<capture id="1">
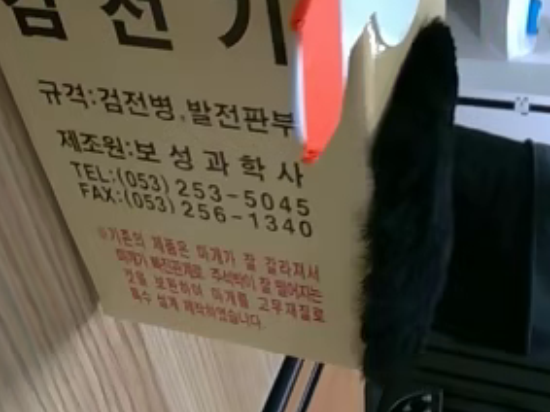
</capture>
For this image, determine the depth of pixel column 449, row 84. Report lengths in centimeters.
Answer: approx. 21.5 cm
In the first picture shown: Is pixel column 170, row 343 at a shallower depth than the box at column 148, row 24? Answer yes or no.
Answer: no
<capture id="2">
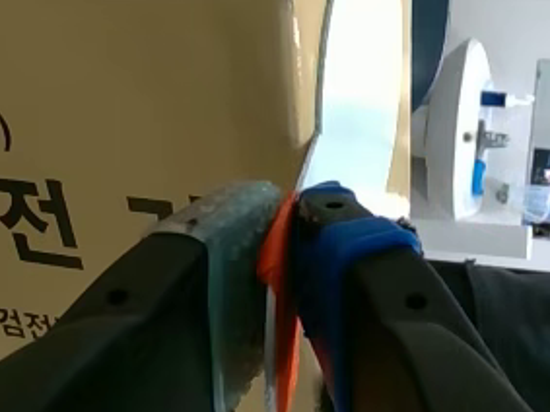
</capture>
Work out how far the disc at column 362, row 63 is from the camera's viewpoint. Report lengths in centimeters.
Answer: approx. 14.0 cm
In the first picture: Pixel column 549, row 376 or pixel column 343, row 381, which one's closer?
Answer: pixel column 343, row 381
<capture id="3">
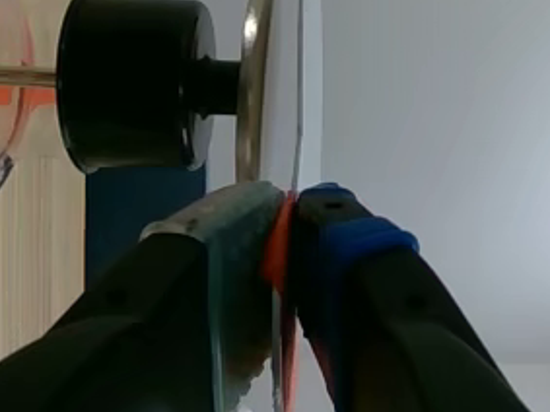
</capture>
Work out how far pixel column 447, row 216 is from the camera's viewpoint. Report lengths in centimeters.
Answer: approx. 184.9 cm
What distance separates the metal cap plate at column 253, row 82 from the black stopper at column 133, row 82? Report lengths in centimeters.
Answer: approx. 2.3 cm
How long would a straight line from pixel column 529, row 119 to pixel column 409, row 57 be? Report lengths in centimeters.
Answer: approx. 31.4 cm
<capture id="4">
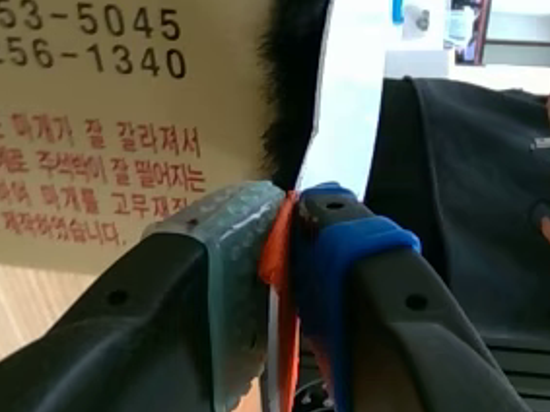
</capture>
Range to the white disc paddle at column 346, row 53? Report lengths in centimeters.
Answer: approx. 13.2 cm
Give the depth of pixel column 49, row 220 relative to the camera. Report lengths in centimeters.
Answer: approx. 17.3 cm
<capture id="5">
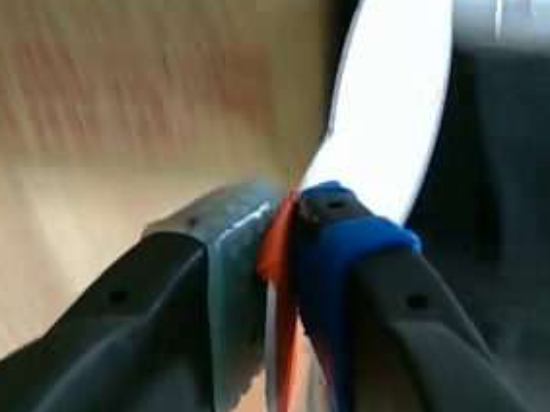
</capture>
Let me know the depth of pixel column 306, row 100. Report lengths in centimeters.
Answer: approx. 14.8 cm
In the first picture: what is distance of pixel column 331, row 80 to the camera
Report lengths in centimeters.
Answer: approx. 13.3 cm
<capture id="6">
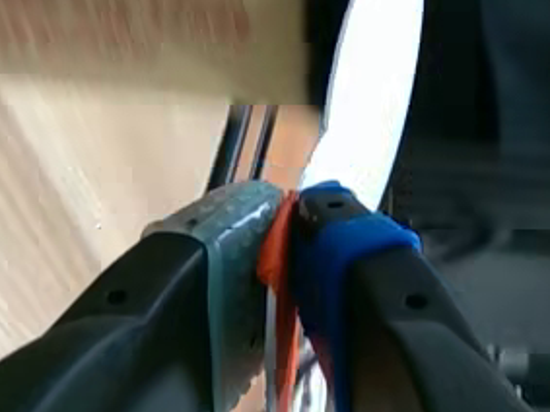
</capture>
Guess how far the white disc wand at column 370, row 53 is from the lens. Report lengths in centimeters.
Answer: approx. 13.9 cm
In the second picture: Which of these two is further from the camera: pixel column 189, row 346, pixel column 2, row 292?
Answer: pixel column 2, row 292
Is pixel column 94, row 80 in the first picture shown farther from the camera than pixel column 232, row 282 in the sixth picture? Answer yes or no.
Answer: yes
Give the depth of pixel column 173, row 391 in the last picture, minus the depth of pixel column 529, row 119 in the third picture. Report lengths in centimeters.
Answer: -142.2 cm
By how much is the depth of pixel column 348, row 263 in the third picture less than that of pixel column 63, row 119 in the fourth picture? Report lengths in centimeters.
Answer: 5.9 cm
